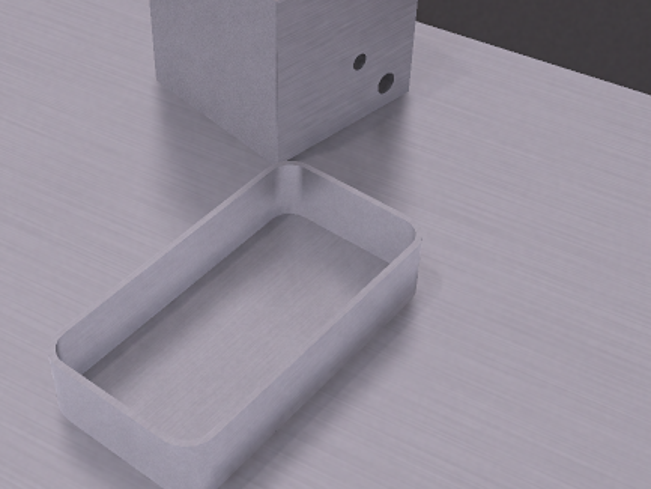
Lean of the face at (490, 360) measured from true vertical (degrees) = 90
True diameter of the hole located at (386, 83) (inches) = 0.3
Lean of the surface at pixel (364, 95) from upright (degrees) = 0
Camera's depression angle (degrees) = 43
